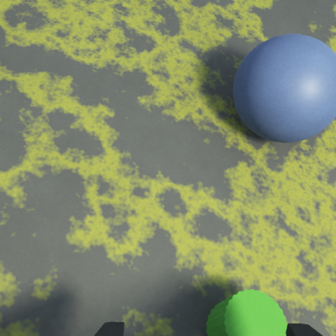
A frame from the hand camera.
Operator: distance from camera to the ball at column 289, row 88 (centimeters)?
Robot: It's about 19.9 centimeters away.
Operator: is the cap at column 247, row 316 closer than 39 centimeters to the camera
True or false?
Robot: True.
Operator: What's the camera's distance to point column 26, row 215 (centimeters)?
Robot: 17.9 centimeters from the camera.
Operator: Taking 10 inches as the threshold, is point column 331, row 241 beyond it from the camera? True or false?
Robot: False.
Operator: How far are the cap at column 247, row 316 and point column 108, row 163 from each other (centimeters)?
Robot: About 9.4 centimeters.
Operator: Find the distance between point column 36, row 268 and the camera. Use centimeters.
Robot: 16.9 centimeters from the camera.
